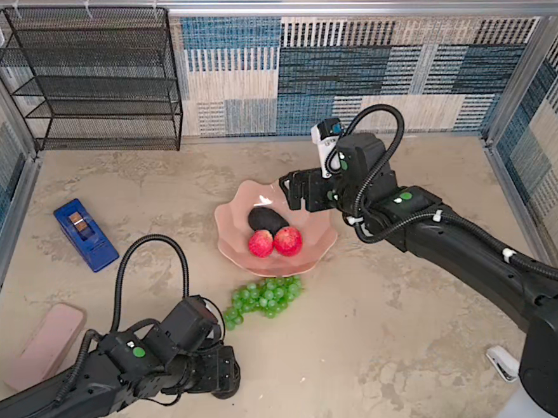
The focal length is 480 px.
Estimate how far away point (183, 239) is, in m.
1.050
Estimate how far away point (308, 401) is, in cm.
83.7
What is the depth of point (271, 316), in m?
0.900
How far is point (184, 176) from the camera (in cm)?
117.0
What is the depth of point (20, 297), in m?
0.961
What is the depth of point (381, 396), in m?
0.839
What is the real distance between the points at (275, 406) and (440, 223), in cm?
45.3
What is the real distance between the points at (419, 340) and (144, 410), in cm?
51.4
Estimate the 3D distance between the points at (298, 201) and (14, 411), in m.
0.491
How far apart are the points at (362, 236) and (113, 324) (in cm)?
36.7
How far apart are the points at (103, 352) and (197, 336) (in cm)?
13.2
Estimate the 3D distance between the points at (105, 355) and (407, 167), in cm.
88.1
